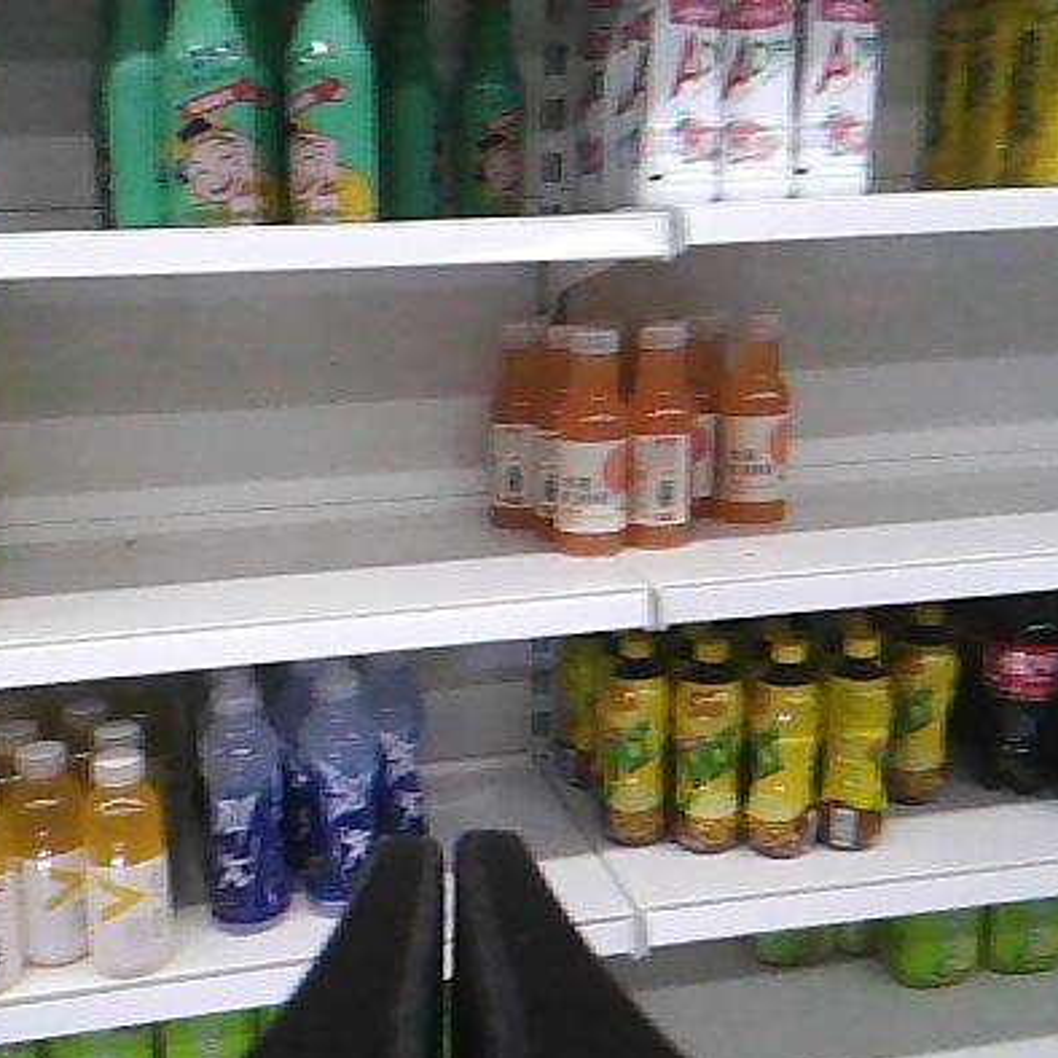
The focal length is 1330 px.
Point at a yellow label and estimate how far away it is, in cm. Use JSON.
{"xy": [925, 672], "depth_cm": 128.1}
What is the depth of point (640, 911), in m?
1.174
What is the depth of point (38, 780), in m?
1.086
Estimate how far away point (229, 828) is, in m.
1.138
